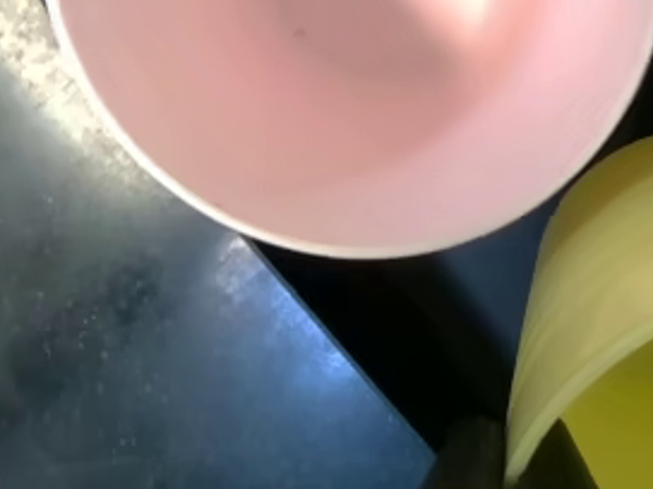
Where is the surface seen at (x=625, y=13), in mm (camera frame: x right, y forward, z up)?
(41, 102, 32)

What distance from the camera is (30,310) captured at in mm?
213

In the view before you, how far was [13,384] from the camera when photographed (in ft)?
0.725

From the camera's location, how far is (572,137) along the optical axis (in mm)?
105

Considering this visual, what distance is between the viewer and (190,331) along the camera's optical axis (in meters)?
0.212

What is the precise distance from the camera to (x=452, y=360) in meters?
0.206

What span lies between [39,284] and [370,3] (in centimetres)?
11.0

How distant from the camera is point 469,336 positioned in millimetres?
203

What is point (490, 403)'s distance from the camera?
0.208 meters

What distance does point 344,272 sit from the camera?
0.662 feet

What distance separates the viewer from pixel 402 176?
13.0 cm

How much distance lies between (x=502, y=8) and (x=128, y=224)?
0.346 feet

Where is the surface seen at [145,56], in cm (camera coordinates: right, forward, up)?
(-2.5, 11.7, 2.7)

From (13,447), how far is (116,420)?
0.094ft

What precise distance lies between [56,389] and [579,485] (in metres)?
0.172

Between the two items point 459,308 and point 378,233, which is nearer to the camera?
point 378,233

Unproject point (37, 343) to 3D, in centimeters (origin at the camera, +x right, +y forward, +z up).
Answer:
(-7.2, 21.7, -2.5)

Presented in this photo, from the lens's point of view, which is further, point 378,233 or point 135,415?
point 135,415

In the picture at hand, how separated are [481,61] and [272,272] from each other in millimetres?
76

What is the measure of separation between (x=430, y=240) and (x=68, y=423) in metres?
0.150
